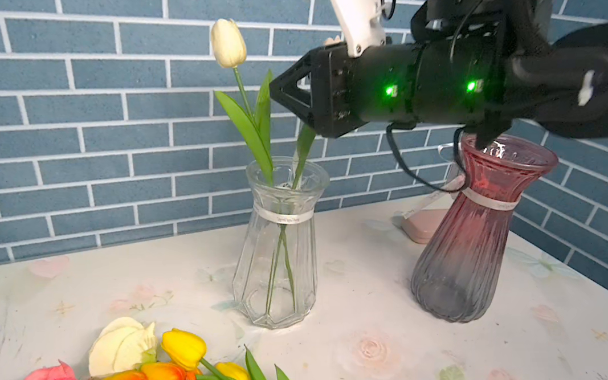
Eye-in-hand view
In the actual world, the spot at (330, 341) is how far from the spot at (105, 92)?
1: 419 millimetres 2: 824 millimetres

1

Looking at this photo, what's the depth of the spot at (105, 92)?
1: 2380 millimetres 2: 1085 millimetres 3: 225 millimetres 4: 494 millimetres

4

In this picture, how far from the camera is the spot at (345, 181)?
1: 1459 millimetres 2: 771 millimetres

2

How far from the spot at (1, 92) is the spot at (62, 293)?
1: 501 millimetres 2: 244 millimetres

2

depth from camera for the spot at (239, 176)
1: 131 millimetres 2: 382 millimetres 3: 653 millimetres 4: 223 millimetres

3

Which object has the greater depth, the spot at (62, 293) or the spot at (186, 169)?
1: the spot at (186, 169) 2: the spot at (62, 293)

1

Determine the distance from the spot at (239, 176) to the spot at (345, 181).
1: 108 millimetres 2: 225 millimetres

2

What's the camera's distance to the spot at (330, 341)?
1: 464 millimetres 2: 308 millimetres

1

